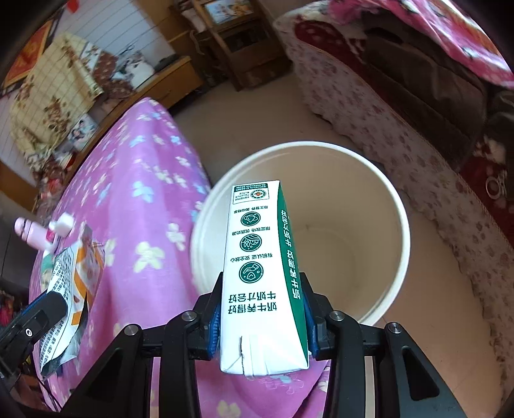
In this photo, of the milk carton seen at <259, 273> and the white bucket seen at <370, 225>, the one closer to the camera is the milk carton.
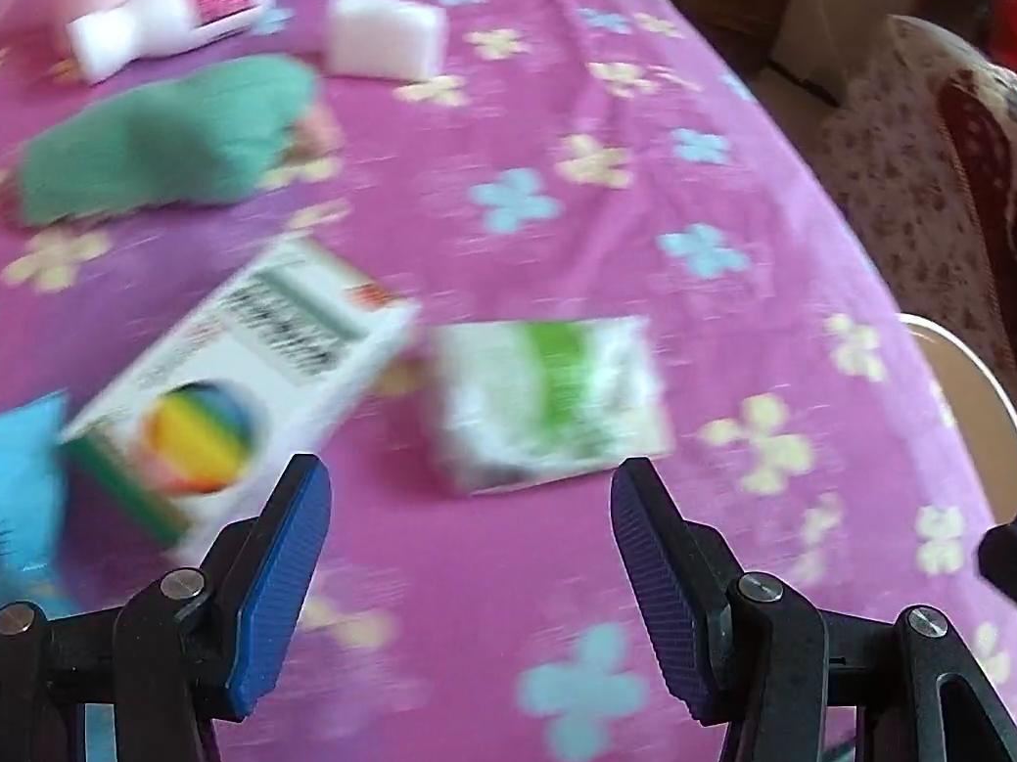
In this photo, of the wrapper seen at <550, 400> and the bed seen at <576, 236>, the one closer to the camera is the wrapper.
